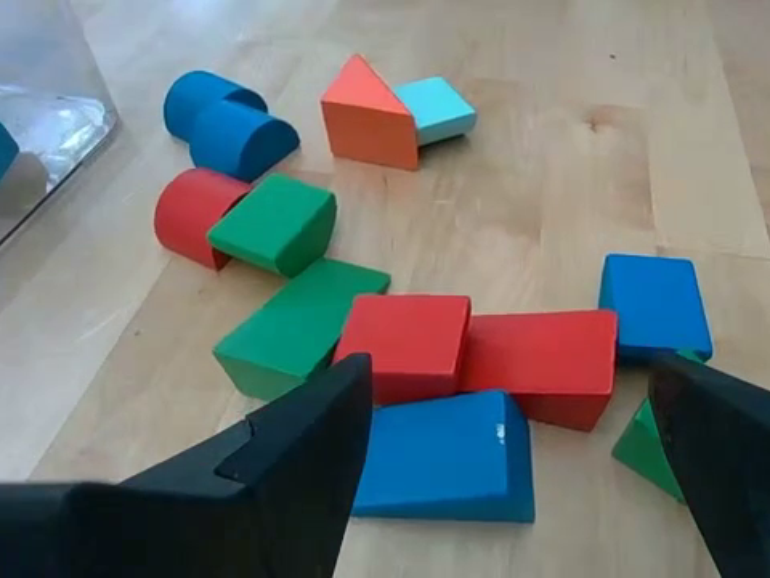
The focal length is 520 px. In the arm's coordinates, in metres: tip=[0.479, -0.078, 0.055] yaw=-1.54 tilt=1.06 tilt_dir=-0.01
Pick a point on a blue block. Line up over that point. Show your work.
Blue block: at (446, 471)
Spot straight below the gripper: (492, 447)
Gap right in the image ≈ -0.011 m
Gap up in the image ≈ -0.004 m
Image right, in the arm's axes = (cos(yaw), sin(yaw)) = (cos(-1.54), sin(-1.54)) = (0.031, -1.000)
Image up, in the arm's axes = (-sin(yaw), cos(yaw)) = (1.000, 0.031)
Move = gap right × image right + gap up × image up = -0.011 × (0.031, -1.000) + (-0.004) × (1.000, 0.031) = (-0.004, 0.011) m
Goal = tip + move = (0.479, -0.078) + (-0.004, 0.011) = (0.475, -0.067) m
Distance to move = √((-0.004)² + 0.011²) = 0.012 m
Lined up before moving (within 0.02 m)? 0.012 < 0.02, so yes
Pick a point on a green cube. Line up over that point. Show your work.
Green cube: at (279, 345)
Spot straight below the gripper: (492, 447)
Gap right in the image ≈ -0.061 m
Gap up in the image ≈ 0.031 m
Image right, in the arm's axes = (cos(yaw), sin(yaw)) = (cos(-1.54), sin(-1.54)) = (0.031, -1.000)
Image up, in the arm's axes = (-sin(yaw), cos(yaw)) = (1.000, 0.031)
Move = gap right × image right + gap up × image up = -0.061 × (0.031, -1.000) + 0.031 × (1.000, 0.031) = (0.029, 0.062) m
Goal = tip + move = (0.479, -0.078) + (0.029, 0.062) = (0.508, -0.016) m
Distance to move = √(0.029² + 0.062²) = 0.068 m
Lined up before moving (within 0.02 m)? 0.068 ≥ 0.02, so no
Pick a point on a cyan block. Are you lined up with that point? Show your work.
Cyan block: at (443, 111)
Spot straight below the gripper: (492, 447)
Gap right in the image ≈ -0.015 m
Gap up in the image ≈ 0.157 m
Image right, in the arm's axes = (cos(yaw), sin(yaw)) = (cos(-1.54), sin(-1.54)) = (0.031, -1.000)
Image up, in the arm's axes = (-sin(yaw), cos(yaw)) = (1.000, 0.031)
Move = gap right × image right + gap up × image up = -0.015 × (0.031, -1.000) + 0.157 × (1.000, 0.031) = (0.157, 0.020) m
Goal = tip + move = (0.479, -0.078) + (0.157, 0.020) = (0.636, -0.058) m
Distance to move = √(0.157² + 0.020²) = 0.158 m
Lined up (within 0.02 m)? 0.158 ≥ 0.02, so no
